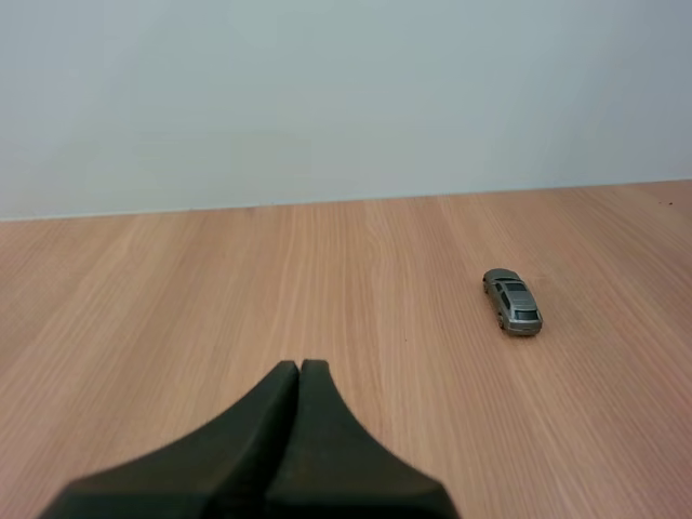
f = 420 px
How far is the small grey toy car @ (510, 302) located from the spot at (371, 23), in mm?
about 277 millimeters
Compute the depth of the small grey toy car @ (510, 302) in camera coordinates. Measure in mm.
about 300 millimeters
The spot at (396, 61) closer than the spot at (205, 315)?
no
